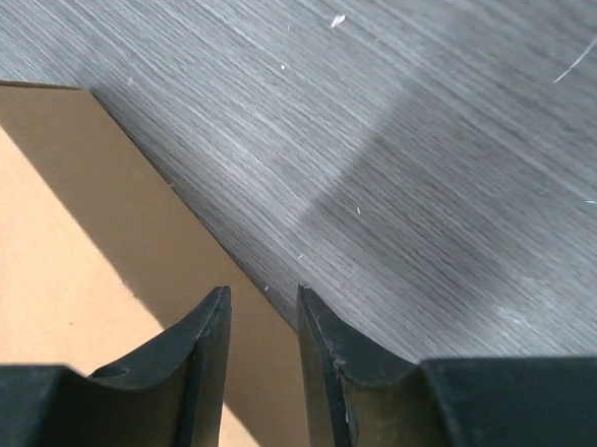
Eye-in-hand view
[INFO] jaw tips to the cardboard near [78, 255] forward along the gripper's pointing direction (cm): 2.4
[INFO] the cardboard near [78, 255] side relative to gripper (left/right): left
